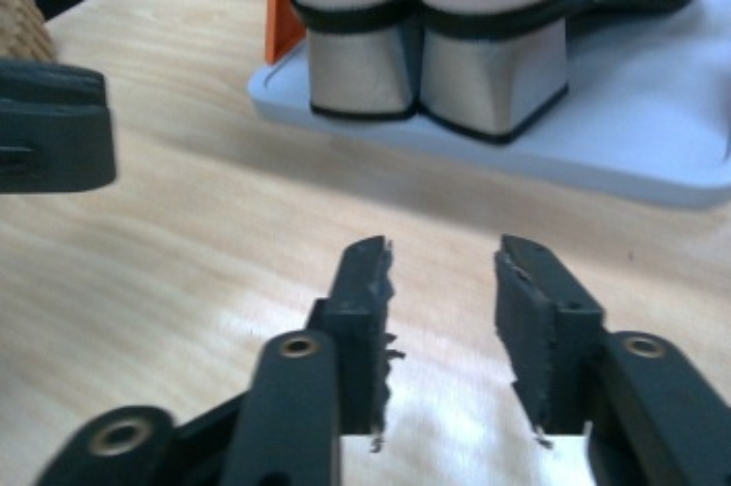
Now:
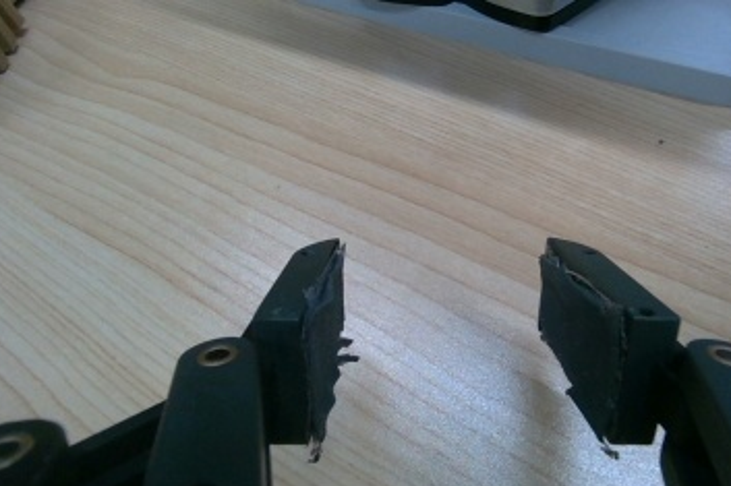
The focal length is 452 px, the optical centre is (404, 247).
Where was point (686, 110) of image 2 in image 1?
[652, 218]
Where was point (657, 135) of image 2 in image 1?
[626, 248]
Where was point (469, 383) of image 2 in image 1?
out of view
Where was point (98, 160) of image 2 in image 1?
[72, 311]
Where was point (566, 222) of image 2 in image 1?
hidden
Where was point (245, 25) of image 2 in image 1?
[215, 148]
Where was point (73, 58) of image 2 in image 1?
[49, 196]
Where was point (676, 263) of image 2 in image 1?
hidden
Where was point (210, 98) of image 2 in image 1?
[182, 233]
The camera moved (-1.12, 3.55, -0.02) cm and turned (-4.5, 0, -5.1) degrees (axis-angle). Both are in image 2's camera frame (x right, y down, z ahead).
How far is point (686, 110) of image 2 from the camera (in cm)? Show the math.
In image 1: (652, 218)
Lens distortion: small
With the camera's turn undone = (652, 218) rotated by (4.5, 0, 5.1) degrees = (657, 205)
Disparity in y = 205 - 110 = 95 px
Pixels from centre = 205 - 247 = -42 px
Depth = (focal length * move down - pixels from centre * move ahead) / disparity = (452 * 3.55 - (-42) * (-0.02)) / 95 = (1604.6 - 0.84) / 95 = 1603.76 / 95 = 16.9 cm
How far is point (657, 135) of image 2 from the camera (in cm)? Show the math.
In image 1: (626, 248)
Lens distortion: small
With the camera's turn undone = (626, 248) rotated by (4.5, 0, 5.1) degrees = (627, 232)
Disparity in y = 232 - 135 = 97 px
Pixels from centre = 232 - 247 = -15 px
Depth = (focal length * move down - pixels from centre * move ahead) / disparity = (452 * 3.55 - (-15) * (-0.02)) / 97 = (1604.6 - 0.3) / 97 = 1604.3 / 97 = 16.5 cm
